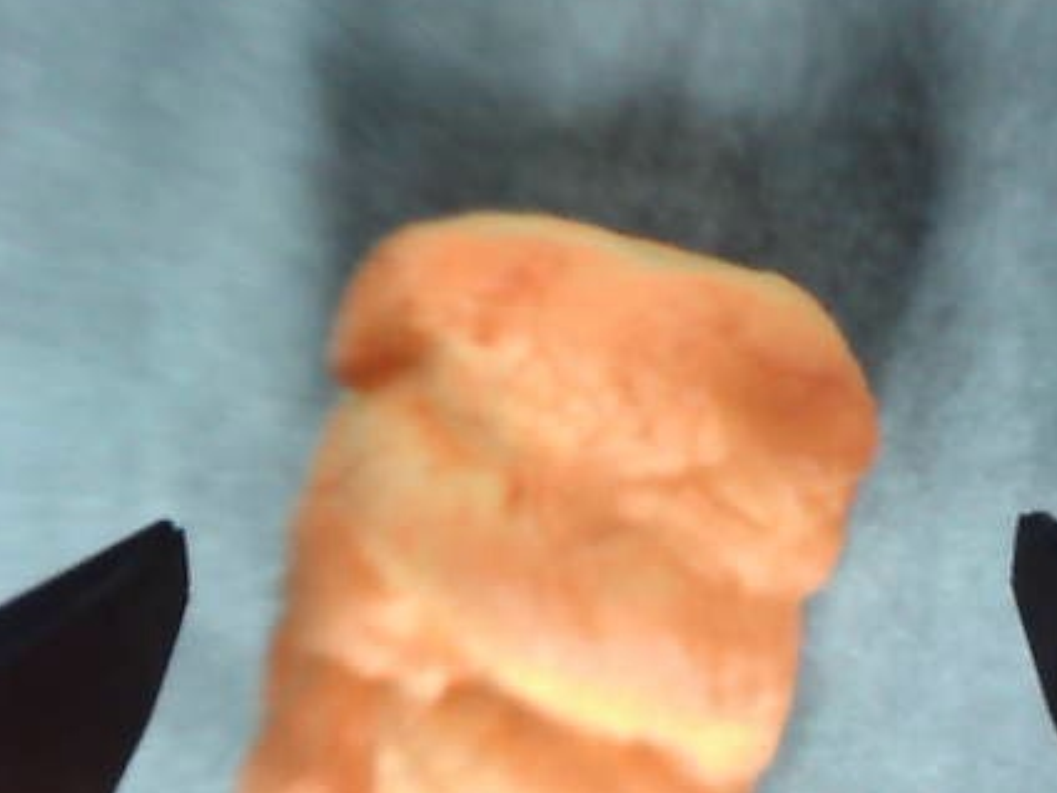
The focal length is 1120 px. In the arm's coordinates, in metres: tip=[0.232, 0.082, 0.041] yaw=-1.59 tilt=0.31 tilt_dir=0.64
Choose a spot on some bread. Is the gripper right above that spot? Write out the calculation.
Bread: pixel (567, 537)
Where the gripper would land: (607, 553)
Offset right in the picture ≈ -0.001 m
Offset up in the picture ≈ 0.008 m
Picture right, in the arm's axes = (cos(yaw), sin(yaw)) = (cos(-1.59), sin(-1.59)) = (-0.019, -1.000)
Picture up, in the arm's axes = (-sin(yaw), cos(yaw)) = (1.000, -0.019)
Move = offset right × picture right + offset up × picture up = -0.001 × (-0.019, -1.000) + 0.008 × (1.000, -0.019) = (0.008, 0.001) m
New position = tip + move = (0.232, 0.082) + (0.008, 0.001) = (0.240, 0.083) m
Distance to move = √(0.008² + 0.001²) = 0.008 m
Lined up (within 0.02 m)? 0.008 < 0.02, so yes
